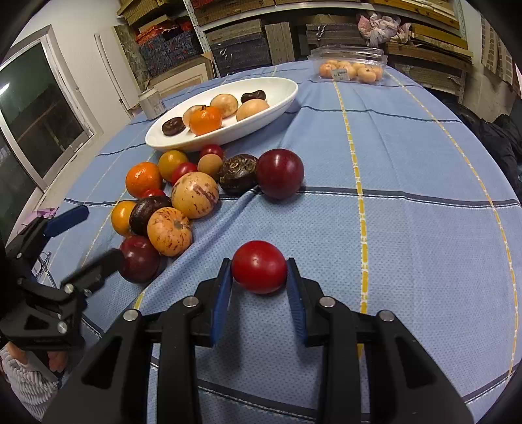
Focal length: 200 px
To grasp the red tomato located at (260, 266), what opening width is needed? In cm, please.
The red tomato located at (260, 266): about 3.1 cm.

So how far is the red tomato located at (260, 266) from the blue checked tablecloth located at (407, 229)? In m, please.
It's about 0.115 m.

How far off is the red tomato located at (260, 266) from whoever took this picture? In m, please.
About 0.104 m from the camera.

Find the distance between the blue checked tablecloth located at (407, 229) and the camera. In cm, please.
The camera is 12.1 cm from the blue checked tablecloth located at (407, 229).

